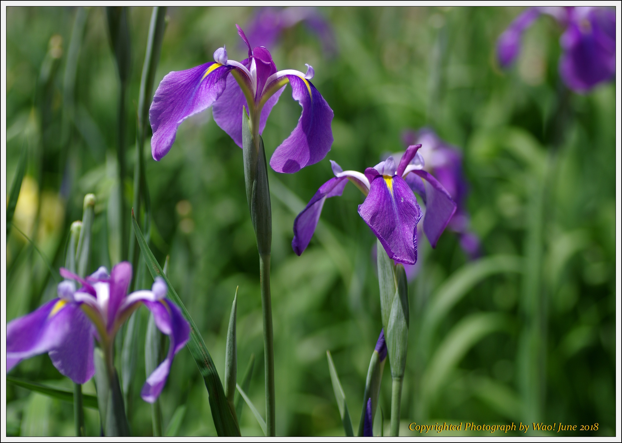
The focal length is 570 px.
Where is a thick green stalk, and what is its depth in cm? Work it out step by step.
Position in the image: (143, 123)
Edges: (133, 287), (155, 6)
Size in the image = sqrt((155 - 133)^2 + (287 - 6)^2) = 282 px
Physical size: about 22.8 cm
Depth = focal length * physical size / size in the image = 570 * 22.8 / 282 = 46.1 cm
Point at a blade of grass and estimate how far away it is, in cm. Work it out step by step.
Position in the image: (195, 350)
Edges: (132, 212), (236, 436)
Size in the image = sqrt((236 - 132)^2 + (436 - 212)^2) = 247 px
Physical size: about 15.6 cm
Depth = focal length * physical size / size in the image = 570 * 15.6 / 247 = 36.0 cm
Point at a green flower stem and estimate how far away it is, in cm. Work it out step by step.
Position in the image: (268, 342)
Edges: (264, 254), (272, 436)
Size in the image = sqrt((272 - 264)^2 + (436 - 254)^2) = 182 px
Physical size: about 11.3 cm
Depth = focal length * physical size / size in the image = 570 * 11.3 / 182 = 35.4 cm
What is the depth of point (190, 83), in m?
0.370
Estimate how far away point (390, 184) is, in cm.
38.3
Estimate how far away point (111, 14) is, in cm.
49.7
